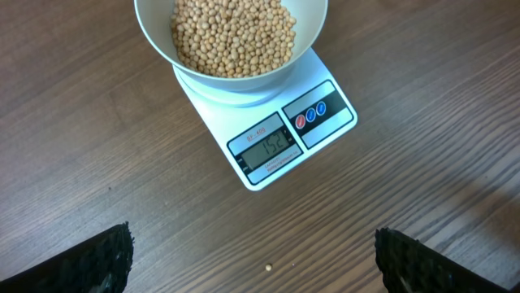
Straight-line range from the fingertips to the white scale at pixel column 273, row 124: 20.5 cm.
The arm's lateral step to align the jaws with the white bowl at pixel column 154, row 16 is 9.6 cm left.
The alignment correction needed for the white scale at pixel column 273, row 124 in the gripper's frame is 1.4 cm right and 3.4 cm down.
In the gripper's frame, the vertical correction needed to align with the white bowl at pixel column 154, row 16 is 7.4 cm up.
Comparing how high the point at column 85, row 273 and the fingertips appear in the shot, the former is lower.
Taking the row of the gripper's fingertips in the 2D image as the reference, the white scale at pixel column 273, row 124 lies above it.
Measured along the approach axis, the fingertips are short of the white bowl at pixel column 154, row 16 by 19.6 cm.
